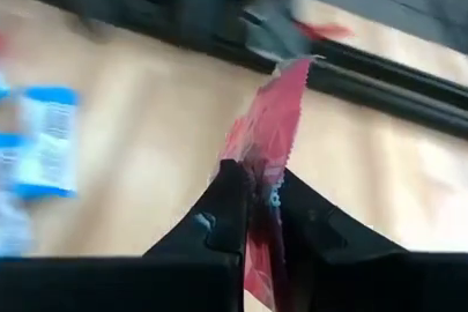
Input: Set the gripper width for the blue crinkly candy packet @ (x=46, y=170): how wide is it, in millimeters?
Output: Something like 33 mm.
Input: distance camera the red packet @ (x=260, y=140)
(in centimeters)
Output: Close to 10.0 cm.
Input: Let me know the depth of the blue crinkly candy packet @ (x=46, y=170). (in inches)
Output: Maybe 9.5 in.
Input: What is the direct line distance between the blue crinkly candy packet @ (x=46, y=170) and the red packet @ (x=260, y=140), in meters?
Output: Close to 0.189 m.
